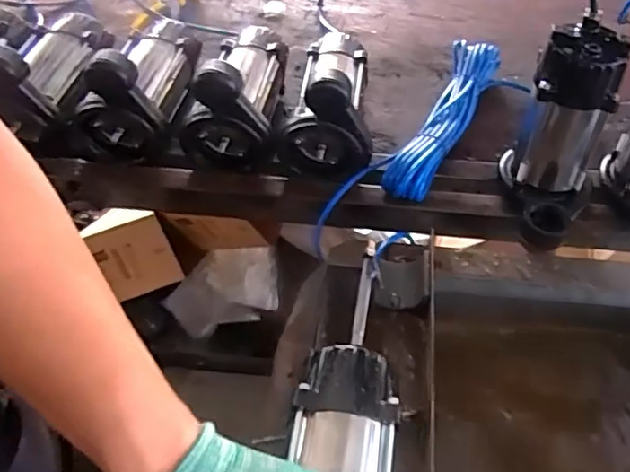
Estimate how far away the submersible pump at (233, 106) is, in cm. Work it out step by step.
Endpoints: (255, 25), (218, 168)
Real span ≈ 20.6 cm
Span in pixels = √((255 - 218)² + (168 - 25)²) = 148 px
Focal length ≈ 560 px
Distance = focal length × real span / span in pixels = 560 × 20.6 / 148 = 77.9 cm
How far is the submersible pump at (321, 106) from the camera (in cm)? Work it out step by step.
Endpoints: (327, 32), (326, 177)
Real span ≈ 20.1 cm
Span in pixels = √((327 - 326)² + (177 - 32)²) = 145 px
Distance = focal length × real span / span in pixels = 560 × 20.1 / 145 = 77.6 cm
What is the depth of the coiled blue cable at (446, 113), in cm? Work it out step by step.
Endpoints: (485, 42), (397, 199)
Real span ≈ 26.4 cm
Span in pixels = √((485 - 397)² + (199 - 42)²) = 180 px
Distance = focal length × real span / span in pixels = 560 × 26.4 / 180 = 82.1 cm
